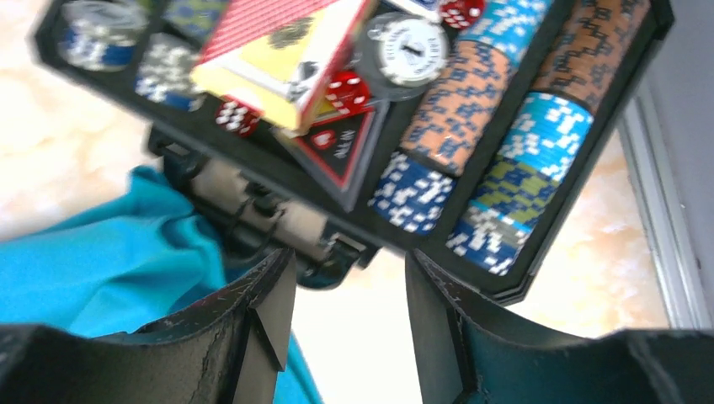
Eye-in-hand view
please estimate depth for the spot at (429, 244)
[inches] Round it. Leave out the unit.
8
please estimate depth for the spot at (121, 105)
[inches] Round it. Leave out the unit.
8
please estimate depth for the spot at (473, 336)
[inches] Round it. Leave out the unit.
3
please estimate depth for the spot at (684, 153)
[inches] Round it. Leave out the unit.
10
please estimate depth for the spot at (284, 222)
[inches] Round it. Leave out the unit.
10
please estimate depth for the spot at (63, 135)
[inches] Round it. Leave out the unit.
11
